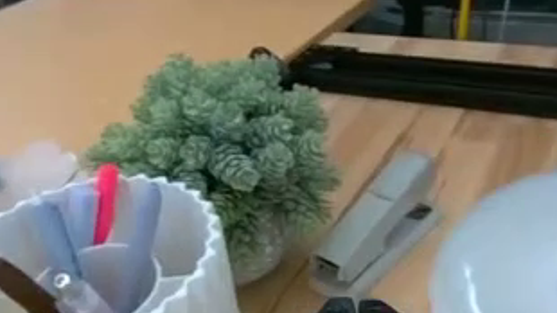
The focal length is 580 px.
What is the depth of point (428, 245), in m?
0.405
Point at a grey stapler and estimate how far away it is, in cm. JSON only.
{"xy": [390, 218], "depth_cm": 38.2}
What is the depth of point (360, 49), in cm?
70.8
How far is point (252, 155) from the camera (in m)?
0.315
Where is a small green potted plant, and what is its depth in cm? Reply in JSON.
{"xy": [221, 135], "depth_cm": 31.1}
